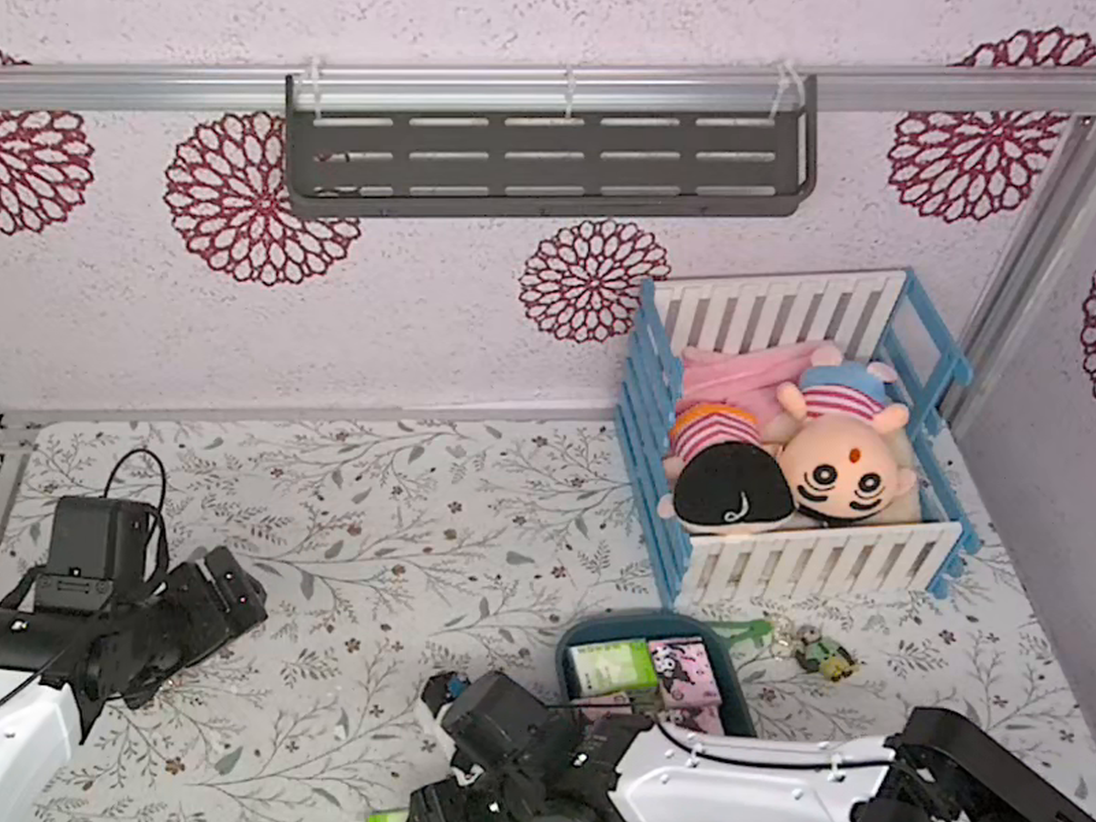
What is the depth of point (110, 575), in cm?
65.0
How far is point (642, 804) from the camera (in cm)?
62.6
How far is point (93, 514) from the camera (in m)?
0.638
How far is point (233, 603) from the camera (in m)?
0.763
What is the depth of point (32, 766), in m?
0.532
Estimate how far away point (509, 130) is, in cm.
95.8
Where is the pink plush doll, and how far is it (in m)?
(721, 472), 1.031 m
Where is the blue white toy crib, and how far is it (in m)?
(677, 313), 1.099 m
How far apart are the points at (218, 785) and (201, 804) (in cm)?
2.3
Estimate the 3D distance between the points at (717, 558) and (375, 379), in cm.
47.5
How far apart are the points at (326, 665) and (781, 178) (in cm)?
64.0
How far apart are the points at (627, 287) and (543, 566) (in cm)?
33.6
